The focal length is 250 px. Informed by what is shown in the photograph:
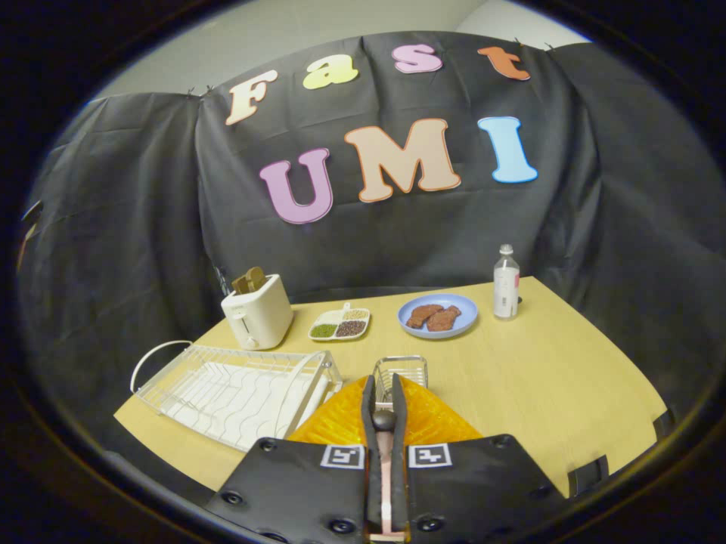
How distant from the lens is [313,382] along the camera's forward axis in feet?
1.142

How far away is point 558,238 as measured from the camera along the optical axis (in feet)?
2.299

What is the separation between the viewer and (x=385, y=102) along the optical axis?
2.246 feet

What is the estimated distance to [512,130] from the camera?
61.4 cm

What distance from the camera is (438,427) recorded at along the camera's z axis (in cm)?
7.7

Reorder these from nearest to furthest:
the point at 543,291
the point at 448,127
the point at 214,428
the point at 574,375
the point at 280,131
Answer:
the point at 574,375, the point at 214,428, the point at 543,291, the point at 448,127, the point at 280,131

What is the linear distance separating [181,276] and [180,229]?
0.818ft

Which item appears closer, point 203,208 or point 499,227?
point 499,227

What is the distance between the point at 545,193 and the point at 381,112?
66.5 centimetres

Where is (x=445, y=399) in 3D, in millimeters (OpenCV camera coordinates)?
(135, 249, 352)

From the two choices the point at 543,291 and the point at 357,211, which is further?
the point at 357,211

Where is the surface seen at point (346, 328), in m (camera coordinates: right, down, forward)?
(-0.045, 0.169, 0.638)

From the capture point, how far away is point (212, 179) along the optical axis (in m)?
0.911

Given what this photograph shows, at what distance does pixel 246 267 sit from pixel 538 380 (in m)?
1.128

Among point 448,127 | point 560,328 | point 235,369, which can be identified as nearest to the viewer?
point 560,328

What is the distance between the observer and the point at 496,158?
0.672m

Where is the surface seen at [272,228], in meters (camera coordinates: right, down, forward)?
(-0.365, -0.202, 0.941)

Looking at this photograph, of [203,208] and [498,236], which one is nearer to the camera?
[498,236]

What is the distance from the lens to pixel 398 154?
74.9cm

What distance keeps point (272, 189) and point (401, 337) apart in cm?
77.8

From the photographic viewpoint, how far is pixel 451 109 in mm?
645

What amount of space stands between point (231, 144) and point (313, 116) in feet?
1.337

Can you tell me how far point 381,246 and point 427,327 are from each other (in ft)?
1.364
